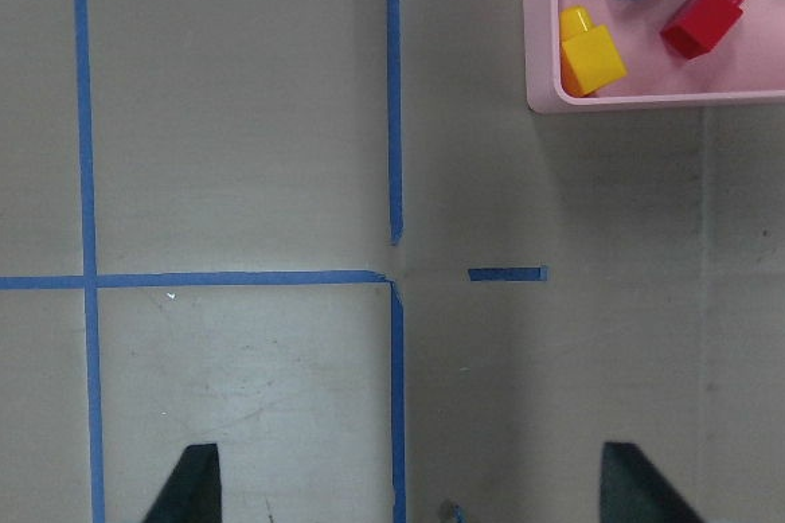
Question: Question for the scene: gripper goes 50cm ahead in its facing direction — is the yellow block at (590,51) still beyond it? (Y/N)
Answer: N.

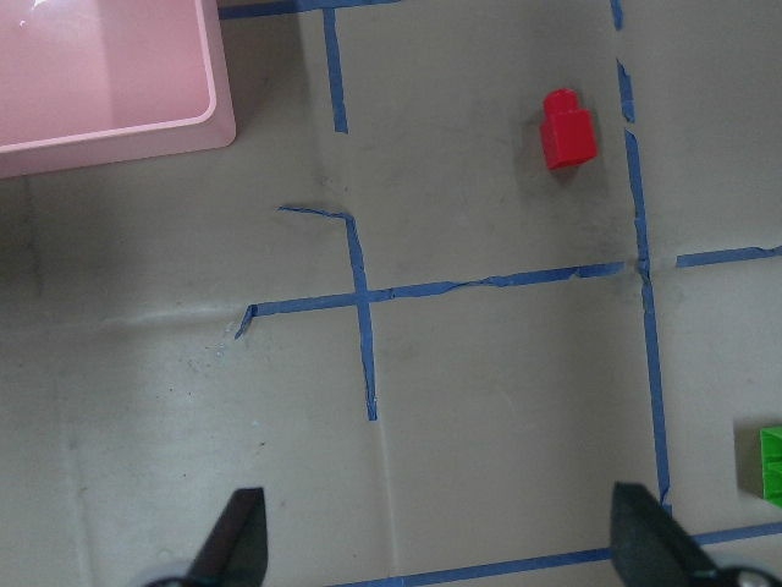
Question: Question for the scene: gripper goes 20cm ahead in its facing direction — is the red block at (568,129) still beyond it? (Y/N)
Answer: Y.

